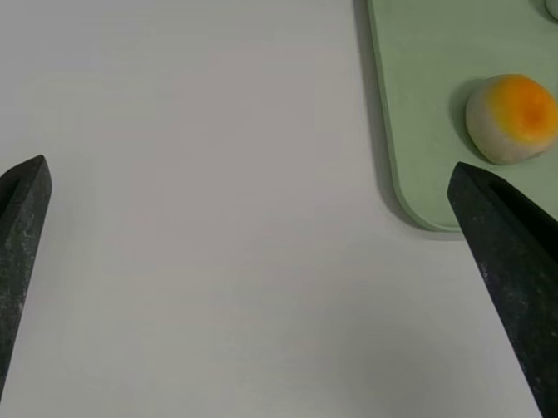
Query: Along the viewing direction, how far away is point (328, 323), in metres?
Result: 0.332 m.
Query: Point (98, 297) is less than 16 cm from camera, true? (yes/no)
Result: No.
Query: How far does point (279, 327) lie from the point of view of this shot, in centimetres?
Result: 32.2 cm.
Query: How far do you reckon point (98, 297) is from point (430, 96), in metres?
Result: 0.270 m.
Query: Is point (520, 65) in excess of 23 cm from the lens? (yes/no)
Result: Yes.
